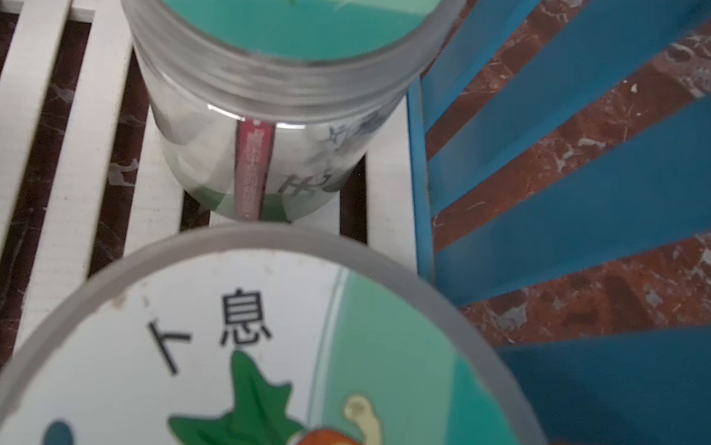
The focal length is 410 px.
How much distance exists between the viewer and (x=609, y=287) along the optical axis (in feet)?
0.72

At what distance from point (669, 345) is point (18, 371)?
0.367ft

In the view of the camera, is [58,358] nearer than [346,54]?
Yes

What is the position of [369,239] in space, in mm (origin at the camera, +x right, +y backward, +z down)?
(3, -168, 6)

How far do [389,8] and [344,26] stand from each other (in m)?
0.01

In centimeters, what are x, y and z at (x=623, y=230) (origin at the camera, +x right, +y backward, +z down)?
(5.3, -10.0, 0.1)

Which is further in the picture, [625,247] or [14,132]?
[14,132]

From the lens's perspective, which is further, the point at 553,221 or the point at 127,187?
the point at 127,187

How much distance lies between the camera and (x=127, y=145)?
0.16 metres

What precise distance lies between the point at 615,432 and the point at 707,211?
1.70 inches

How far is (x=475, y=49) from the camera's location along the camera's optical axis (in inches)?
6.28

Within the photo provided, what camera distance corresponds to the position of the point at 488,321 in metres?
0.20

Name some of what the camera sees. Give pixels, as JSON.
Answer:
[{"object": "pumpkin-cartoon lid", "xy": [253, 417]}]

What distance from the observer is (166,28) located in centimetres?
7.6

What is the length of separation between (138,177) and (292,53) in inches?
3.92

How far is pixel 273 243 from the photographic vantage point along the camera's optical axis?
0.245ft

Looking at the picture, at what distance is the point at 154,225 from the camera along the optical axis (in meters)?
0.14

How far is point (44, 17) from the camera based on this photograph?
152mm
